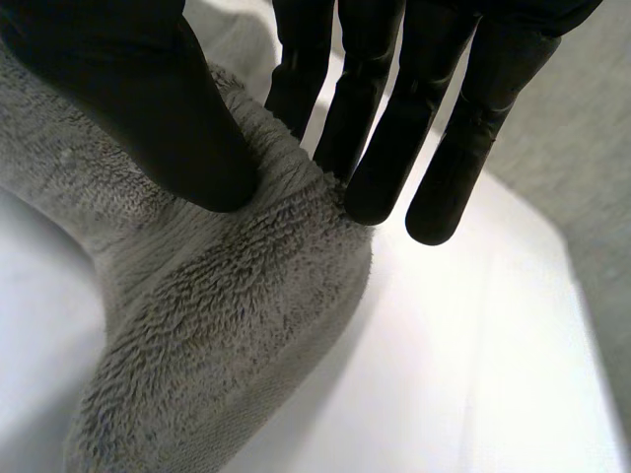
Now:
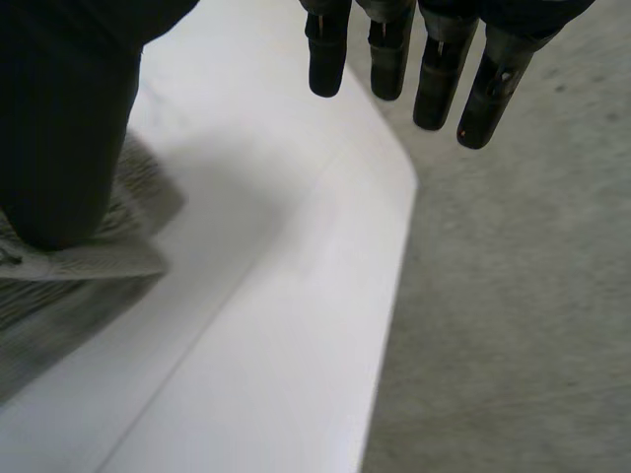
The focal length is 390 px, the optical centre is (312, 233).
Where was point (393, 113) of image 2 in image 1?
[519, 183]
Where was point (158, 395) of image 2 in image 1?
[465, 449]
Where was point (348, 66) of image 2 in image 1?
hidden
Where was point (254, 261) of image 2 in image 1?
[479, 338]
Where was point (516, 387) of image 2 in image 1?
out of view
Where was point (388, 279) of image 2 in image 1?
[582, 337]
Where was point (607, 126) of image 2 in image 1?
out of view
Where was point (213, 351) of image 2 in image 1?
[484, 413]
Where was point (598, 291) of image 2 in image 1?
out of view
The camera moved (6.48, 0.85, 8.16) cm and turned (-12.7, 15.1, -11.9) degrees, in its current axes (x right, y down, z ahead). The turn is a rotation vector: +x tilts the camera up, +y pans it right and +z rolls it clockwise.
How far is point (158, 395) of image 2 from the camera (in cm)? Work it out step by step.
In image 1: (465, 449)
Lens distortion: small
Corrected for the turn = (465, 449) rotated by (12.7, -15.1, 11.9) degrees = (315, 352)
Shift in x = 315 - 158 = 157 px
Pixels from centre = 315 - 312 = 3 px
Depth = (focal length · move right - pixels from centre · move ahead) / shift = (390 · 6.48 - 3 · 8.16) / 157 = (2527.2 - 24.48) / 157 = 2502.72 / 157 = 15.9 cm
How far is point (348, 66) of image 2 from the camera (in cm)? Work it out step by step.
In image 1: hidden, so can't triangulate
Depth ≈ 54.9 cm
